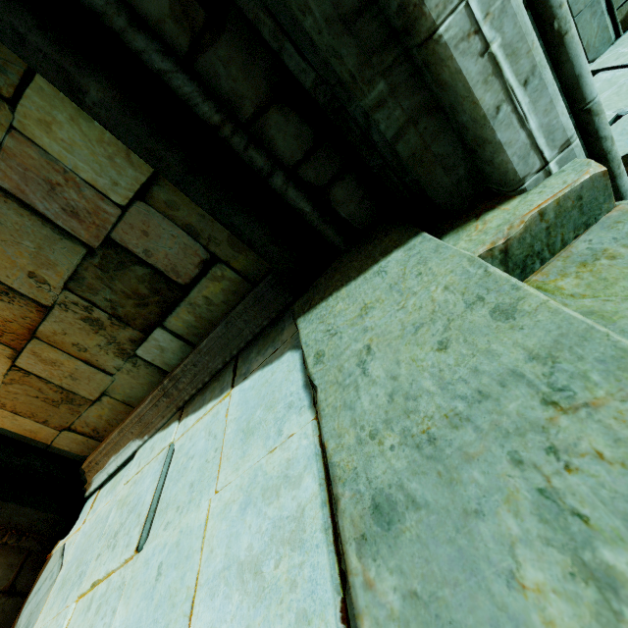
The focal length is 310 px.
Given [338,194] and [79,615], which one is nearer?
[338,194]

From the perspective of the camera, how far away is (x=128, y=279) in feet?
8.34

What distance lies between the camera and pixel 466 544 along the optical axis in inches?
25.3

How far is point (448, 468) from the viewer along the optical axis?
756mm

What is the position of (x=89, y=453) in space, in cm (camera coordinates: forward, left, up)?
(356, 254, -159)

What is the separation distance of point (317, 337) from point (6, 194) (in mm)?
2375

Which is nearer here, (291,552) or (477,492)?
(477,492)

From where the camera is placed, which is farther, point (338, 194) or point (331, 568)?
point (338, 194)

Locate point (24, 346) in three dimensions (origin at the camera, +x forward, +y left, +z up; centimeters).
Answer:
(276, 255, -29)

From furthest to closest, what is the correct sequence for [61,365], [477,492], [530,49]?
[61,365]
[530,49]
[477,492]

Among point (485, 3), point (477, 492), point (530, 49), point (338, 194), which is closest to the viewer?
point (477, 492)

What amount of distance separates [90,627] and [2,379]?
226 centimetres

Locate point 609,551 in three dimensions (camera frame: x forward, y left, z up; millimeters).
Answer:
(499, -470, -378)

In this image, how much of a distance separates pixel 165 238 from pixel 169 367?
130 cm

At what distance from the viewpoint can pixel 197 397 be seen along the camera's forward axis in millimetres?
2854

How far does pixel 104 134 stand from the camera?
2025 millimetres

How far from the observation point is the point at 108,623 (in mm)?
1756

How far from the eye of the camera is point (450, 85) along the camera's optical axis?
3.59 ft

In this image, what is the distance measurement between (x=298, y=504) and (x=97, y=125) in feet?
8.11

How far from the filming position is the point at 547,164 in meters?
1.25

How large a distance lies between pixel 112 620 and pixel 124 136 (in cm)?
260

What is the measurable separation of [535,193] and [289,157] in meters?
1.13

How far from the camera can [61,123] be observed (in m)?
1.97
